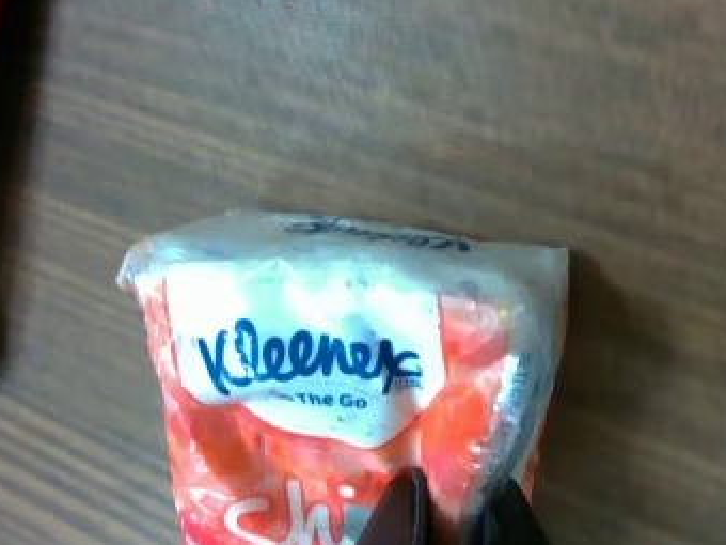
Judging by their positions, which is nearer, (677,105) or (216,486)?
(677,105)

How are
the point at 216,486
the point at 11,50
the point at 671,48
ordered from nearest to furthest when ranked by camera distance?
the point at 671,48, the point at 216,486, the point at 11,50

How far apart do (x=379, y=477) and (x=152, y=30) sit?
7.7cm

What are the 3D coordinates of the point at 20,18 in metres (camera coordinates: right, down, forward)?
(-0.057, -0.043, 0.125)

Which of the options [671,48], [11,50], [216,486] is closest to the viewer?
[671,48]

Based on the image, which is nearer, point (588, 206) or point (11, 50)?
point (588, 206)

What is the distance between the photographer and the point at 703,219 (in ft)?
0.268

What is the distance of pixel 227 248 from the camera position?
0.095m

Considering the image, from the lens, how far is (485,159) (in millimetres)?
93

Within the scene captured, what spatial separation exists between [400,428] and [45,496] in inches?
4.01

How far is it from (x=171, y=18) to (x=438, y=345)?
67mm

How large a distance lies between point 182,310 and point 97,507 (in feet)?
0.246

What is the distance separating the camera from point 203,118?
4.43 inches

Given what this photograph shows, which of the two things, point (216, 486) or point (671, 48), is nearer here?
point (671, 48)

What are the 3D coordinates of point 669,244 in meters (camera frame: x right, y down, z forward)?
(0.039, -0.004, 0.084)

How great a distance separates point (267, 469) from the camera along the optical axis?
97 mm

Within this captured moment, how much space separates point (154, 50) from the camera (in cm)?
11.4

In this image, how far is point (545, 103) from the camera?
0.286ft

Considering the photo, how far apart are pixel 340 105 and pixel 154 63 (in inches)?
1.33

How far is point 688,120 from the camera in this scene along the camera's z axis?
80 millimetres

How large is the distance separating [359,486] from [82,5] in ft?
0.289

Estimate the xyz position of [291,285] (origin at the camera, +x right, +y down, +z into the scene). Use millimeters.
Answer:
(-8, 2, 88)

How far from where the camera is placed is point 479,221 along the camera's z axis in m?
0.095
